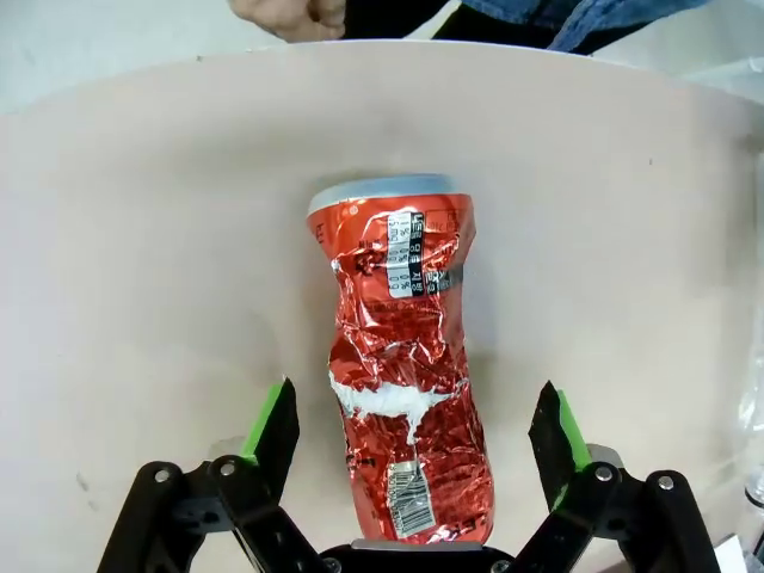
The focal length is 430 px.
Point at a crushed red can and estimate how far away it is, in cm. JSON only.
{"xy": [407, 383], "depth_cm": 12.2}
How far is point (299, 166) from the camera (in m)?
0.148
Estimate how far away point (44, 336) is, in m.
0.141
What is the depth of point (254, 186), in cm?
14.7
